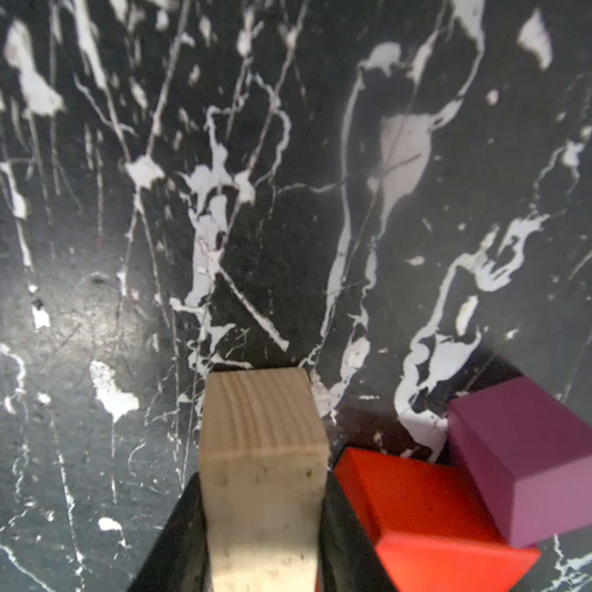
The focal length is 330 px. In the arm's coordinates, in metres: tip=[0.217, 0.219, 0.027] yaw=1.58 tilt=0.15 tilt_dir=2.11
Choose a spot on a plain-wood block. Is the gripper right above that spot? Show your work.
Plain-wood block: pixel (262, 450)
Spot straight below the gripper: (287, 491)
Error right in the picture ≈ -0.008 m
Error up in the picture ≈ 0.027 m
Picture right, in the arm's axes = (cos(yaw), sin(yaw)) = (cos(1.58), sin(1.58)) = (-0.009, 1.000)
Picture up, in the arm's axes = (-sin(yaw), cos(yaw)) = (-1.000, -0.009)
Move = error right * picture right + error up * picture up = -0.008 * (-0.009, 1.000) + 0.027 * (-1.000, -0.009) = (-0.027, -0.008) m
Target = tip + move = (0.217, 0.219) + (-0.027, -0.008) = (0.190, 0.211) m
Distance to move = sqrt((-0.027)^2 + (-0.008)^2) = 0.028 m
Lined up (within 0.02 m)? 0.028 >= 0.02, so no
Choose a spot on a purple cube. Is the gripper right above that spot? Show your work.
Purple cube: pixel (531, 457)
Spot straight below the gripper: (287, 491)
Error right in the picture ≈ 0.066 m
Error up in the picture ≈ 0.012 m
Picture right, in the arm's axes = (cos(yaw), sin(yaw)) = (cos(1.58), sin(1.58)) = (-0.009, 1.000)
Picture up, in the arm's axes = (-sin(yaw), cos(yaw)) = (-1.000, -0.009)
Move = error right * picture right + error up * picture up = 0.066 * (-0.009, 1.000) + 0.012 * (-1.000, -0.009) = (-0.013, 0.066) m
Target = tip + move = (0.217, 0.219) + (-0.013, 0.066) = (0.204, 0.285) m
Distance to move = sqrt((-0.013)^2 + 0.066^2) = 0.067 m
Lined up (within 0.02 m)? 0.067 >= 0.02, so no
